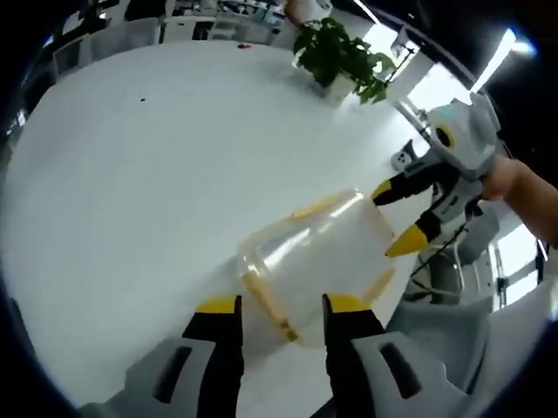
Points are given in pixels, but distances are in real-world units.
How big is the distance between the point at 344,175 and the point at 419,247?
228 mm

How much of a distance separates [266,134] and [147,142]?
0.676 feet

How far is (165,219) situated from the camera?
179 mm

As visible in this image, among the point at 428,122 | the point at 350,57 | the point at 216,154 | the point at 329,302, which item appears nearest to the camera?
the point at 329,302

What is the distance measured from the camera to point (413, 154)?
20.78 inches

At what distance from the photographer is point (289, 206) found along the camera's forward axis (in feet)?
0.842

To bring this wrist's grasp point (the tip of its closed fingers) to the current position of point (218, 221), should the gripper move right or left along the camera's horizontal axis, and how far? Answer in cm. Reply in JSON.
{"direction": "left", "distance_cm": 7.3}

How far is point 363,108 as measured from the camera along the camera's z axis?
27.21 inches

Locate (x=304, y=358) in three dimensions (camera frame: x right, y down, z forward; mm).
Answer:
(24, 172, 161)

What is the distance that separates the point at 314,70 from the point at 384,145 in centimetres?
35.7

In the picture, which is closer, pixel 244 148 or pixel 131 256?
pixel 131 256

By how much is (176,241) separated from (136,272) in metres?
0.060

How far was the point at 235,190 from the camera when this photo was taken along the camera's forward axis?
0.235 metres

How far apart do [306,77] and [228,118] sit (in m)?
0.515

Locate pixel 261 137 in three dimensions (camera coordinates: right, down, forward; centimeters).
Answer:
(-4.0, -12.6, 30.6)

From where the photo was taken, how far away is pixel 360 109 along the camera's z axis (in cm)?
65.9

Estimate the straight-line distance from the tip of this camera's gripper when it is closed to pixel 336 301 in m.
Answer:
0.046

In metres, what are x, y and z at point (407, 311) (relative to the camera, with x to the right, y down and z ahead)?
(0.215, 0.177, 0.231)

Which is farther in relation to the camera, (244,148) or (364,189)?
(364,189)

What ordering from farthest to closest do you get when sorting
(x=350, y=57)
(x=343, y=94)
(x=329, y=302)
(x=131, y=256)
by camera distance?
(x=343, y=94) → (x=350, y=57) → (x=131, y=256) → (x=329, y=302)

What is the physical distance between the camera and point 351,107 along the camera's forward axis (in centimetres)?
61.7

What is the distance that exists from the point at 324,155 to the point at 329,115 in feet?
0.673

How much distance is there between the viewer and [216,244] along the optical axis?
19.3cm

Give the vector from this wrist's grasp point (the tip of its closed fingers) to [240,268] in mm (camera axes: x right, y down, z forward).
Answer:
(-45, 14, 66)

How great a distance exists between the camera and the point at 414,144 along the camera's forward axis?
0.833 m

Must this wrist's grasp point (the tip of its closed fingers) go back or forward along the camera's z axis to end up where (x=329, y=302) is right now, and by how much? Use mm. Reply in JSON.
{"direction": "back", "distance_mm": 31}

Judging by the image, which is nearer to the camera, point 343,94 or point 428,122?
point 343,94
